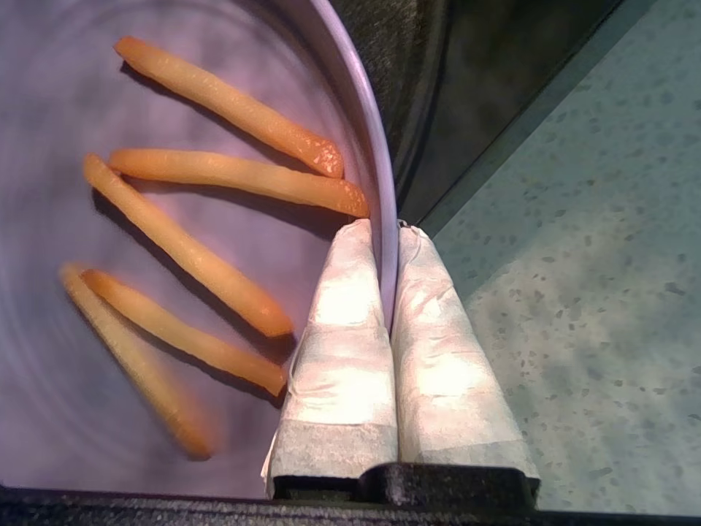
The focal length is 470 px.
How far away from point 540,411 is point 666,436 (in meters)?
0.039

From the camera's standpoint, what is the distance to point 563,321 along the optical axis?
0.543 ft

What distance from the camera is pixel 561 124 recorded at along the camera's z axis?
0.506 feet

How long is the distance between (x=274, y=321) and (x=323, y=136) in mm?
63

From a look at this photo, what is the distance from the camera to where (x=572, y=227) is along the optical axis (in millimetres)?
159

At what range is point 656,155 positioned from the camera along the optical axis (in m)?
0.145

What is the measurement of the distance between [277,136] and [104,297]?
9.5cm

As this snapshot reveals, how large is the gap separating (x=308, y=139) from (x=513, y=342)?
10.3 cm

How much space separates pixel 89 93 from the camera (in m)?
0.172

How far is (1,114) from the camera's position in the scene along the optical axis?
170 mm

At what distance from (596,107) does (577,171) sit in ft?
0.066

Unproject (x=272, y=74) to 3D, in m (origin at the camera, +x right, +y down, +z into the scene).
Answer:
(-0.025, -0.061, 0.150)

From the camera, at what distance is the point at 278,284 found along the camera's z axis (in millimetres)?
161

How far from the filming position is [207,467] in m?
0.170

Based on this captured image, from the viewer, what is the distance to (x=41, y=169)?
0.179 metres

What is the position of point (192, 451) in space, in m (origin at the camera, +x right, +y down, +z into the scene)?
(-0.059, 0.070, 0.172)

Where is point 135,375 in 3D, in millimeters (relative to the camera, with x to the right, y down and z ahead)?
(-83, 43, 176)

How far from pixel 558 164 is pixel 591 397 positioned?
0.081 m
